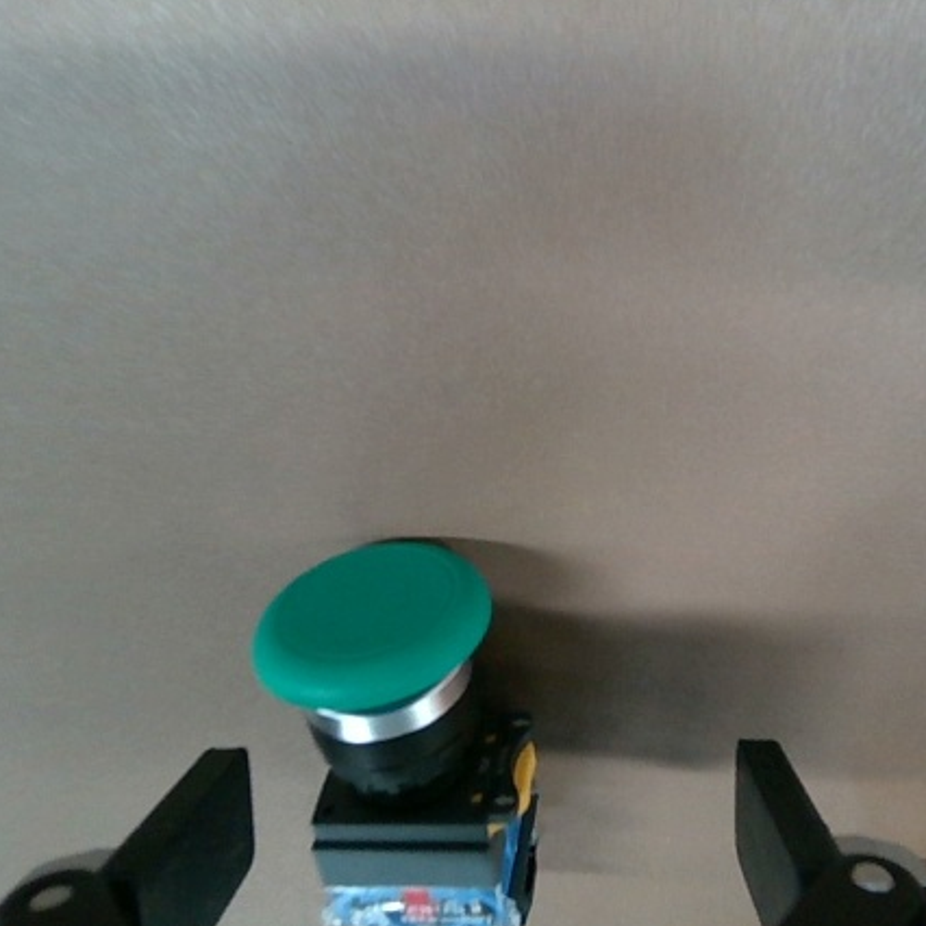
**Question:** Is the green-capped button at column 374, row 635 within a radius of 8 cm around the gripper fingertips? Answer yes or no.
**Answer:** yes

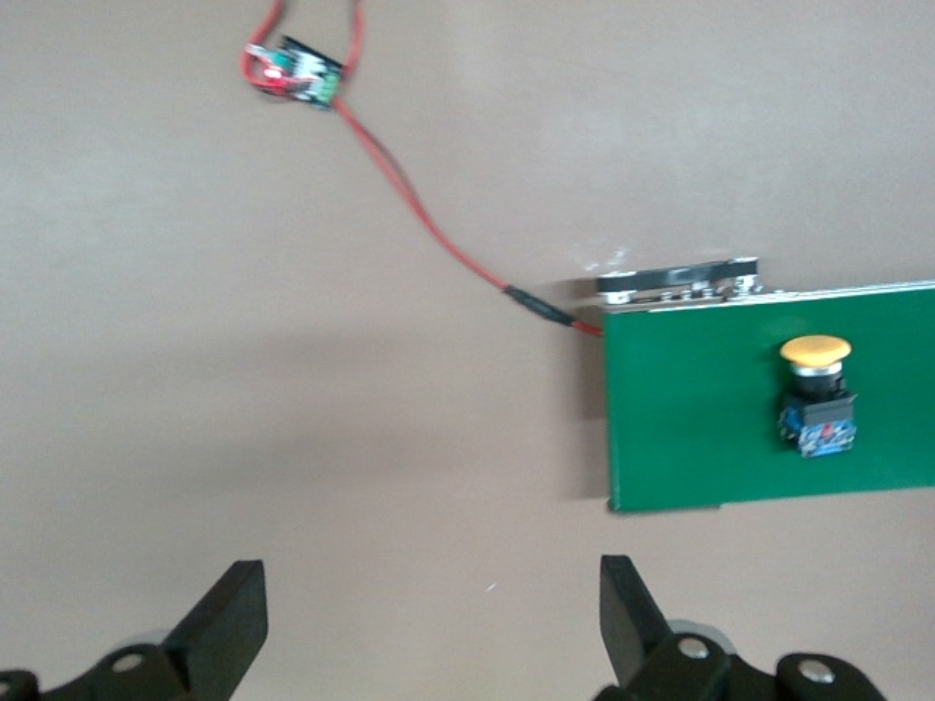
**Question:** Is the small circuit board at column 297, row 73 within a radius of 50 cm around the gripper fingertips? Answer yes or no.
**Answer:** yes

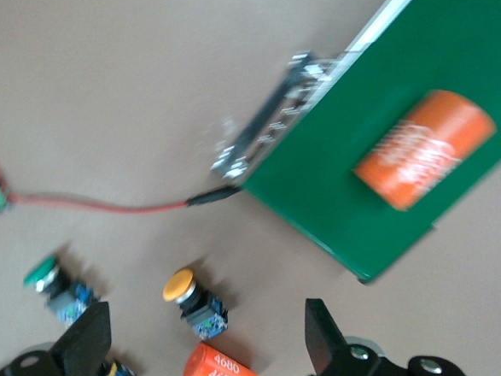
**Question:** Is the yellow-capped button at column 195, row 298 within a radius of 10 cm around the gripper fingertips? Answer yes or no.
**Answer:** no

